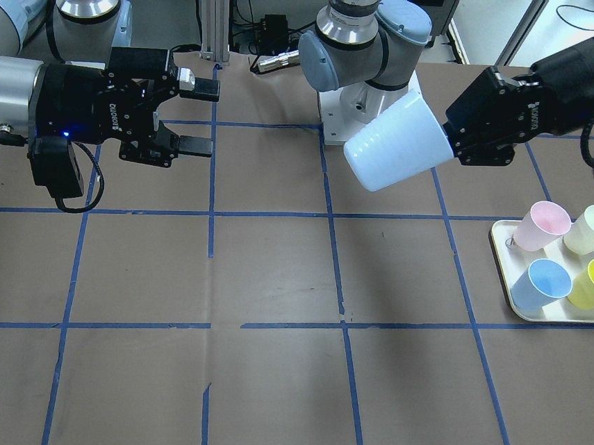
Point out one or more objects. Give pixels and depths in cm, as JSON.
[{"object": "pink plastic cup", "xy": [544, 222], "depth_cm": 94.2}, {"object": "cream plastic tray", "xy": [554, 282], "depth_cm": 86.8}]
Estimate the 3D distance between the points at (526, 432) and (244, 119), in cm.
81.4
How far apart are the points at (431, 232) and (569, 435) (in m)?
0.42
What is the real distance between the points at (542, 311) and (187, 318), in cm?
64.7
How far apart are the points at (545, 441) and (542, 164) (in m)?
0.62
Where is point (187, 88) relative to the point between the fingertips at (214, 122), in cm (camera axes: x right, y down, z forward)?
-2.2, -1.7, -5.5
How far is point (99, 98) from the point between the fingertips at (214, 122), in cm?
11.7
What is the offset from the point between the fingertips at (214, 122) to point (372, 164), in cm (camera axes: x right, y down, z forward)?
15.4, 5.3, -4.9
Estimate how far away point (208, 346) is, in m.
0.83
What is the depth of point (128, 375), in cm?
80.2
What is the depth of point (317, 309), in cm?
87.4
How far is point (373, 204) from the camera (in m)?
0.99
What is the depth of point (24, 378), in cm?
79.4
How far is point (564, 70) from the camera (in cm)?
42.1
